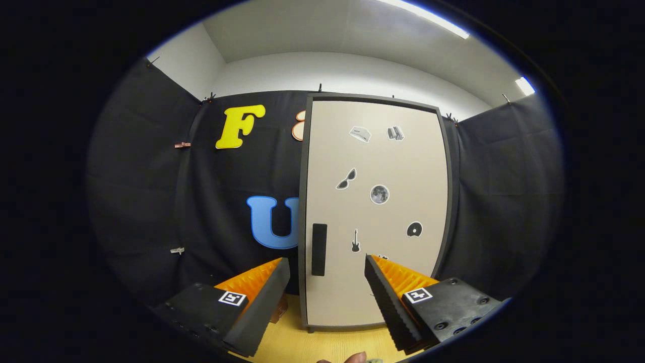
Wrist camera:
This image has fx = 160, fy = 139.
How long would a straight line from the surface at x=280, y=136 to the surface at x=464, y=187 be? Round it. ~1.21 metres
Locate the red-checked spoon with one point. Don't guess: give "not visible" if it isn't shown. not visible
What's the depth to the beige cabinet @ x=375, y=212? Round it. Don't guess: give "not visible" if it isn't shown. ~0.40 metres
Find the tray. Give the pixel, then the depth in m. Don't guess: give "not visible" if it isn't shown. not visible
